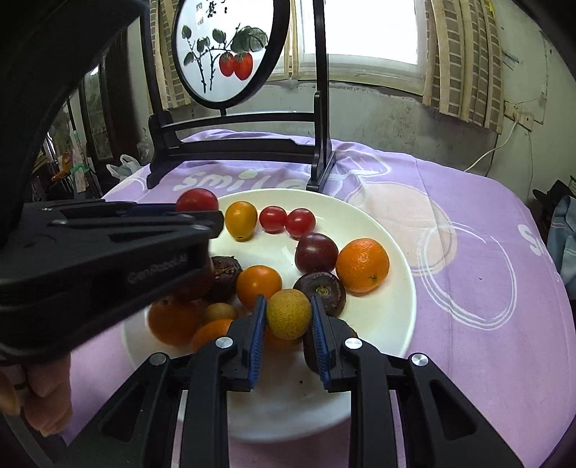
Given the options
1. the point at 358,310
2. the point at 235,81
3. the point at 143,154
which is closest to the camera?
the point at 358,310

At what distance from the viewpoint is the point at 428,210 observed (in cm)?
25.2

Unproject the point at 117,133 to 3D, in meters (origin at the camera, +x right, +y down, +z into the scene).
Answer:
(-1.110, -0.722, 0.978)

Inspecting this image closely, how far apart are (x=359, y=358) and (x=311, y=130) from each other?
989mm

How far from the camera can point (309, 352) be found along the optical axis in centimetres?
12.6

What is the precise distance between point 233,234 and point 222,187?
129mm

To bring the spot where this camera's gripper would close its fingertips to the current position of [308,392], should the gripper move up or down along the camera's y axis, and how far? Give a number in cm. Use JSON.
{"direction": "down", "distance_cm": 6.3}

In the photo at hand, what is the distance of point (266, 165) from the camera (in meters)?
0.38

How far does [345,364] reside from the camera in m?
0.07

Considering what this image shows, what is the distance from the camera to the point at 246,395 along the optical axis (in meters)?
0.13

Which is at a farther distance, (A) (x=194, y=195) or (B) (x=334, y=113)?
(B) (x=334, y=113)

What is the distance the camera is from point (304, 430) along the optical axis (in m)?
0.09

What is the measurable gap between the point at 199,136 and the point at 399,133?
759 mm

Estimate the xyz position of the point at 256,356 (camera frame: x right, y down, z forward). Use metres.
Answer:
(-0.013, 0.043, 0.079)

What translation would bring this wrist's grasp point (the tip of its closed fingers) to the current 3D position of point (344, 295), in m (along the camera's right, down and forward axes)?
(0.043, 0.003, 0.039)

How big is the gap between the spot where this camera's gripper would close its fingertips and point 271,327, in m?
0.02

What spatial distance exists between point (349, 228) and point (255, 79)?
23.0cm

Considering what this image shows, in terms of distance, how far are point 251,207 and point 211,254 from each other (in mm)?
66

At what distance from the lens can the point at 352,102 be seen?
2.428 feet

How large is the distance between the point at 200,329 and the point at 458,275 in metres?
0.24

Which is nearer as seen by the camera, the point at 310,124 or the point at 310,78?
the point at 310,78

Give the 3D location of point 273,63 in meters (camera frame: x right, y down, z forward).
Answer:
(-0.020, -0.227, 0.208)

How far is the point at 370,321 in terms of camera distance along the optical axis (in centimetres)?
16.2

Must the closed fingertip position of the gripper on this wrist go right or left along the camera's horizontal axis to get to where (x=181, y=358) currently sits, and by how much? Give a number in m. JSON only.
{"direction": "left", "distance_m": 0.044}

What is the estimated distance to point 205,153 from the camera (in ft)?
1.26

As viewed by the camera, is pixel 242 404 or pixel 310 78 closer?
pixel 242 404

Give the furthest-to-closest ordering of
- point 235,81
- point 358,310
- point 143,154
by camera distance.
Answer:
1. point 143,154
2. point 235,81
3. point 358,310
